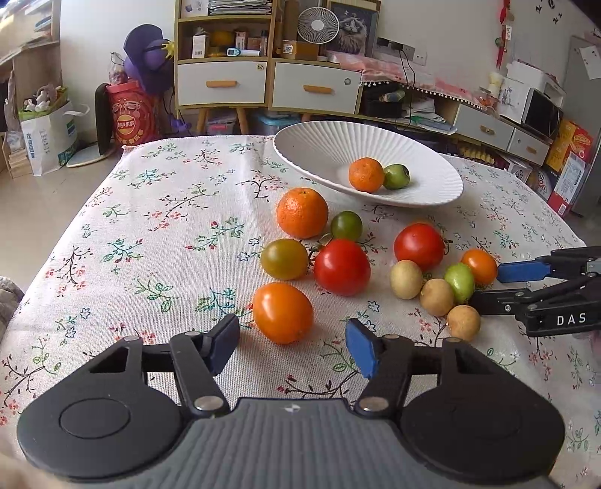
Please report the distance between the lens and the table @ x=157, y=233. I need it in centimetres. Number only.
21.5

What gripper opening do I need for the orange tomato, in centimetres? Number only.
3.3

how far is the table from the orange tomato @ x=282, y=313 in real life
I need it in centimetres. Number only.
13.8

